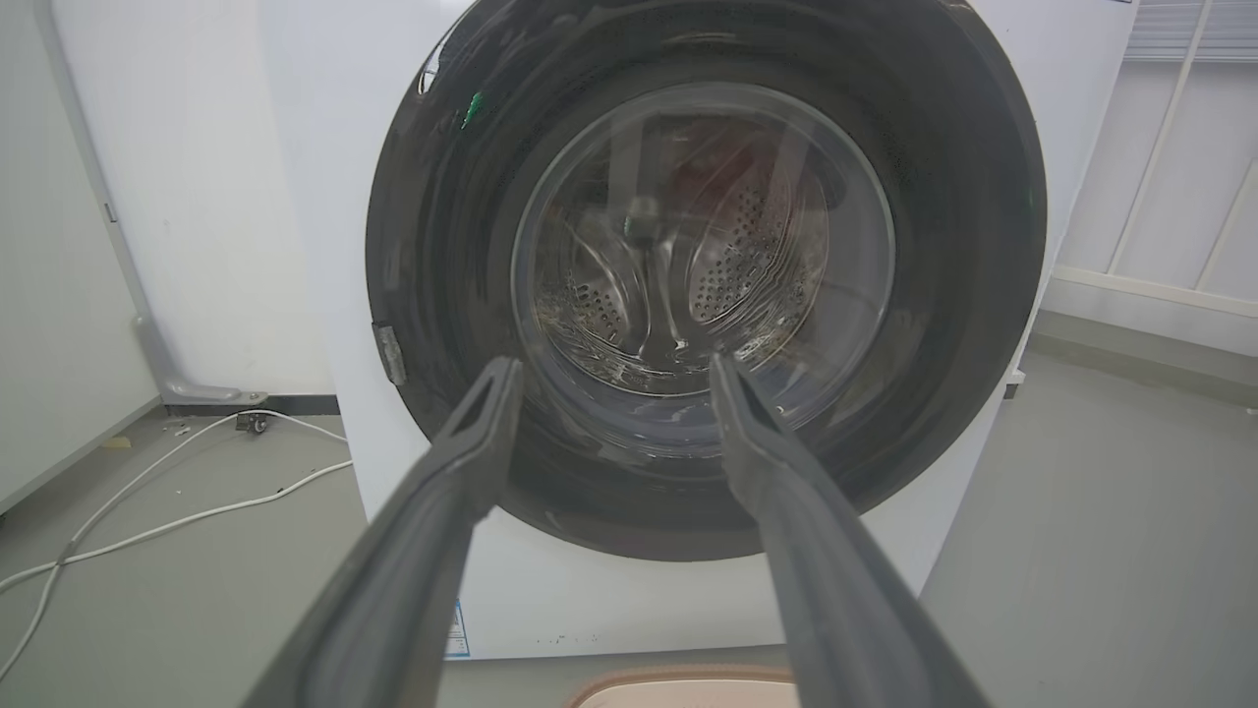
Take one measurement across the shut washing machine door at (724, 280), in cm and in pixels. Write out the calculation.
True size ≈ 49.4 cm
Opposite edges: (367, 280), (1038, 280)
Apparent size = 1038 - 367 = 671 px
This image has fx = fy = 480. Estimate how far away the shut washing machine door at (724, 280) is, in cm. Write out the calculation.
Depth = focal length × true size / apparent size = 480 × 49.4 / 671 = 35.3 cm
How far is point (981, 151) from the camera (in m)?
0.319
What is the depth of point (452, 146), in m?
0.312
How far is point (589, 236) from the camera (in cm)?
40.6
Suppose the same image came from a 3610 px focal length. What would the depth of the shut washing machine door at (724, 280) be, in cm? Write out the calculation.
Depth = focal length × true size / apparent size = 3610 × 49.4 / 671 = 265.8 cm
